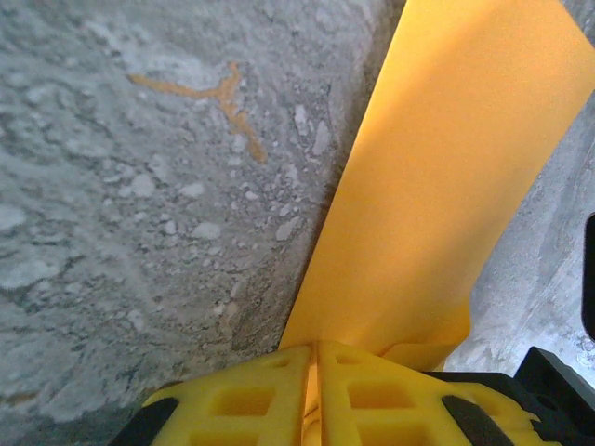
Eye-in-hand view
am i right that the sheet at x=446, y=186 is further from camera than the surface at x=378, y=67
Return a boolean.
True
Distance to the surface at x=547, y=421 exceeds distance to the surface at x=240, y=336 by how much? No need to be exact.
0.03 meters.
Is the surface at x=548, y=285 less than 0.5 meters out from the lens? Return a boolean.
True
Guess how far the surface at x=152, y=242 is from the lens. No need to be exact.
0.05 meters.
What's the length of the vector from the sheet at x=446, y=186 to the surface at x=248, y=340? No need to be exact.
0.06 meters.
